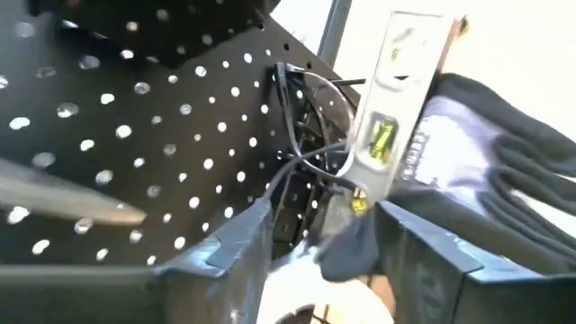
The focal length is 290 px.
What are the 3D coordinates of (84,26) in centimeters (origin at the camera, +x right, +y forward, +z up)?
(-9.9, 13.8, 6.6)

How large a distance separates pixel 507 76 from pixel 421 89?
0.12 m

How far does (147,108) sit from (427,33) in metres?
0.16

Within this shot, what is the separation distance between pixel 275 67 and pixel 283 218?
0.380 ft

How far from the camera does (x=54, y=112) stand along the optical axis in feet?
0.44

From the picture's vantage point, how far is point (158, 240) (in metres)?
0.17

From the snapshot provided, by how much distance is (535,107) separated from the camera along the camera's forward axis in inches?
8.21

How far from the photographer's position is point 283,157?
23.1cm

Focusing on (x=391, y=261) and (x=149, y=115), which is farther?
(x=149, y=115)

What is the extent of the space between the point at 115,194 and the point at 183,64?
84mm

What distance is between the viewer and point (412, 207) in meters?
0.15

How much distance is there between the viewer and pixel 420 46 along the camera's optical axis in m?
0.17

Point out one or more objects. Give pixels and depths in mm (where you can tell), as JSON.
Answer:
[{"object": "silver level bar", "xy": [387, 118], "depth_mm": 184}, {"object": "black gloves", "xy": [504, 171], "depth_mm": 154}, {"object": "board", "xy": [136, 135], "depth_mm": 159}, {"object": "basket wires", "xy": [301, 145]}]

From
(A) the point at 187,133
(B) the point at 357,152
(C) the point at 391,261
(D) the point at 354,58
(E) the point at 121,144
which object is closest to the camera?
(C) the point at 391,261

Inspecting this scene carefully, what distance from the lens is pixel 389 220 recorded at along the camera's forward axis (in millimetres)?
91

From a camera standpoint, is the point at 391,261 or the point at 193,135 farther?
the point at 193,135

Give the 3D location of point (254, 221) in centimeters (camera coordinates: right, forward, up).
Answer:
(-1.1, 8.6, -1.7)

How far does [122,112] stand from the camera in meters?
0.15
